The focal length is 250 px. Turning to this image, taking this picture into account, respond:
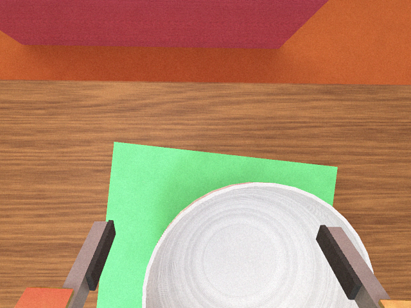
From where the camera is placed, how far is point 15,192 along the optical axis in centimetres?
26.7

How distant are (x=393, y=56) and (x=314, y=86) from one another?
1012mm

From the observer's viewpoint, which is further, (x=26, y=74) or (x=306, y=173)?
(x=26, y=74)

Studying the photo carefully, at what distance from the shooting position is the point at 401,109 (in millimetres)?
313

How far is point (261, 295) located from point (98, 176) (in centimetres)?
23.0

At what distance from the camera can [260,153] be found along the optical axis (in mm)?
296

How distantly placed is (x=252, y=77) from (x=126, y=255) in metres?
0.867

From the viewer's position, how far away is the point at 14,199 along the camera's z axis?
0.875 ft

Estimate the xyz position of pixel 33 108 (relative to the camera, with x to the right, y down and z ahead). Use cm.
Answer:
(-19.3, -5.2, 26.6)

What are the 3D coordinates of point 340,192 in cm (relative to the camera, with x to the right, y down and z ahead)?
(15.5, 4.5, 30.8)

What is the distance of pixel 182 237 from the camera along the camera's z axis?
0.264m

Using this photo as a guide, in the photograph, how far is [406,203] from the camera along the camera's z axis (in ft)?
1.040

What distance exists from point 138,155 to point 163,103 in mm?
66

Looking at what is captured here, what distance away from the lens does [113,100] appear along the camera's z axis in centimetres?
27.6

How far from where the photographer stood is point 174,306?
0.257 meters

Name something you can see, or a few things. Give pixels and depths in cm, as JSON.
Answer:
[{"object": "bowl", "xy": [248, 252], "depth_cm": 29.1}]

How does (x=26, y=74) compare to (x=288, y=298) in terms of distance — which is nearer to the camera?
(x=288, y=298)
